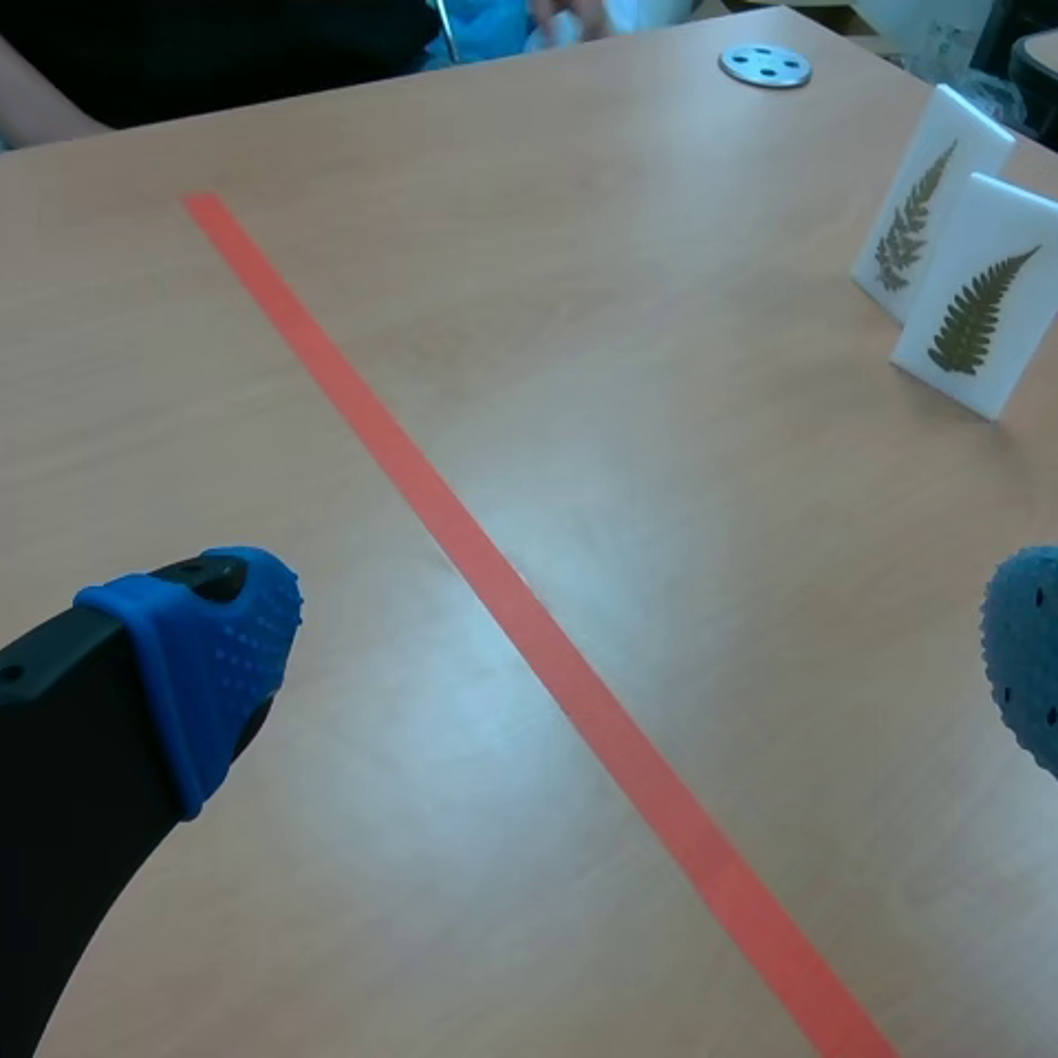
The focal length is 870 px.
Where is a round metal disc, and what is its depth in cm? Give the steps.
Position in the image: (759, 65)
Edge pixels: (721, 66), (810, 66)
Apparent size = 810 − 721 = 89 px
Real size ≈ 6.7 cm
Depth = focal length × real size ÷ apparent size = 870 × 6.7 ÷ 89 = 65.5 cm
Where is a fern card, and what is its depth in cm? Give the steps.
Position in the image: (1015, 252)
Edge pixels: (934, 385), (1040, 197)
Apparent size = √((1040 − 934)² + (385 − 197)²) = 216 px
Real size ≈ 9.9 cm
Depth = focal length × real size ÷ apparent size = 870 × 9.9 ÷ 216 = 39.9 cm
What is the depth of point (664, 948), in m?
0.271
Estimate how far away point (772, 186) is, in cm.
53.8
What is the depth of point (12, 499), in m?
0.348
